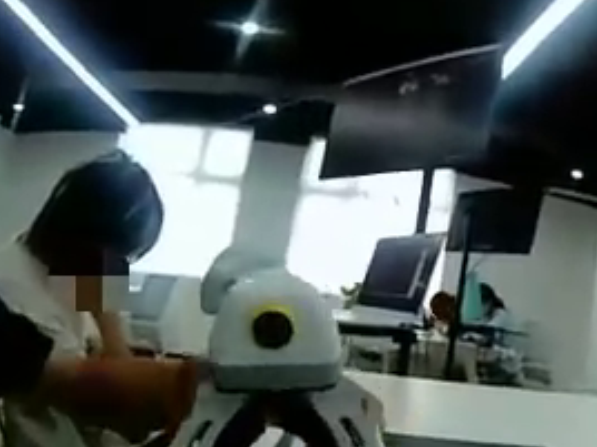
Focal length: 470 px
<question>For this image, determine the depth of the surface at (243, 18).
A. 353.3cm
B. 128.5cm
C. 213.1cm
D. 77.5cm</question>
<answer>A</answer>
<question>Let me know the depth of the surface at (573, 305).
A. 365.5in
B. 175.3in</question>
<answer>B</answer>
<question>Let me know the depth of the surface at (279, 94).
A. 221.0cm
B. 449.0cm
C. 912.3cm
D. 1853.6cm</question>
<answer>B</answer>
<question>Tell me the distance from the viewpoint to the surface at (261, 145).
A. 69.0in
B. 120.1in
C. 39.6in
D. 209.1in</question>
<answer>D</answer>
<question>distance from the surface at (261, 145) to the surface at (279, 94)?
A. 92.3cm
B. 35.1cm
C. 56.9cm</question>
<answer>A</answer>
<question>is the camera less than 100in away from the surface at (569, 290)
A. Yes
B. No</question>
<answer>B</answer>
